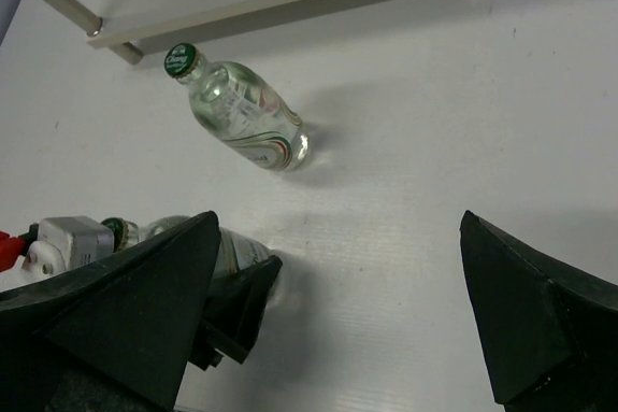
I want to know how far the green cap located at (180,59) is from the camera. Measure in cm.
29.8 cm
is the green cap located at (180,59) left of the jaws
Yes
